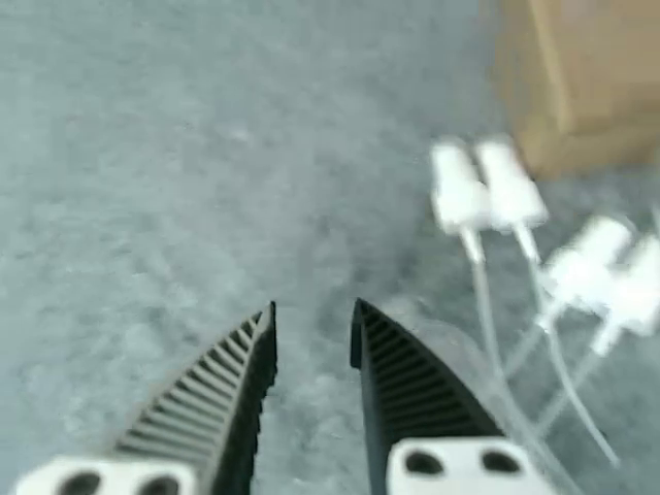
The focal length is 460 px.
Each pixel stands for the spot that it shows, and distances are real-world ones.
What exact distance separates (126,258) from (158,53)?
11.0cm

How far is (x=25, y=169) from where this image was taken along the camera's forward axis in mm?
247

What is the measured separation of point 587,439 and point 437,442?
0.478 ft

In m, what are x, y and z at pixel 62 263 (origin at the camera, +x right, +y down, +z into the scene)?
(-0.133, 0.006, 0.233)

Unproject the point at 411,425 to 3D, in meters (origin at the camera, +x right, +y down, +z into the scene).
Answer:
(0.015, 0.032, 0.087)

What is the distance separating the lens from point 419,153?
0.717 ft

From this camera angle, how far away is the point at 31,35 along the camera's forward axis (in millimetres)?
266

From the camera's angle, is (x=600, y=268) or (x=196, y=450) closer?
(x=196, y=450)

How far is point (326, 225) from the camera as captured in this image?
219mm

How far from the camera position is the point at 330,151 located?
225 mm

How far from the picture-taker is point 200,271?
0.729 ft

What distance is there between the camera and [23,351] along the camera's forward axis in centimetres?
22.7

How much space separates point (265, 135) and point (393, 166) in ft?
0.214

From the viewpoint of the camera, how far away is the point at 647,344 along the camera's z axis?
189mm

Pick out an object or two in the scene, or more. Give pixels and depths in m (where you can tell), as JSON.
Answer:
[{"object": "spray tops", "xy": [485, 191], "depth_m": 0.203}, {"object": "box", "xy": [578, 72]}]

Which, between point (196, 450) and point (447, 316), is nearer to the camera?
point (196, 450)

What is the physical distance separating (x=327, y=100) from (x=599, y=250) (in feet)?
0.458
